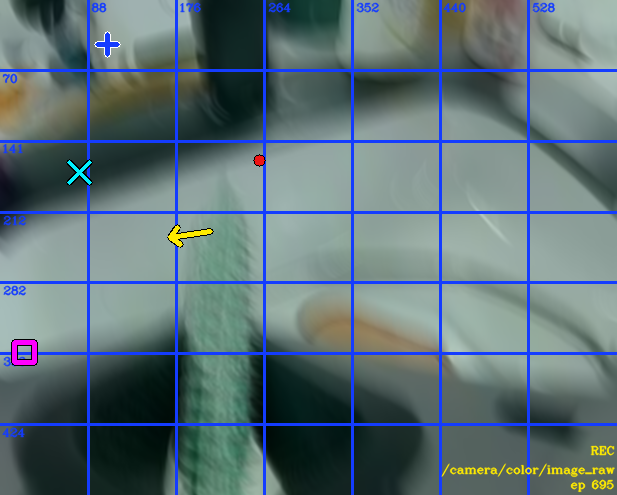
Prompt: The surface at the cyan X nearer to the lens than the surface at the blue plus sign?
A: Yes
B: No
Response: A: Yes

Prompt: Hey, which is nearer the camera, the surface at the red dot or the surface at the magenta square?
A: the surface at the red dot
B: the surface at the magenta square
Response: B: the surface at the magenta square

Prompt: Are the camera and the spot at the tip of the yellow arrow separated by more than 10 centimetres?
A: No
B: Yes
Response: B: Yes

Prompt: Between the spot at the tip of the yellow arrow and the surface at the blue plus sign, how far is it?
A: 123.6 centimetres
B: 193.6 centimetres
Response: B: 193.6 centimetres

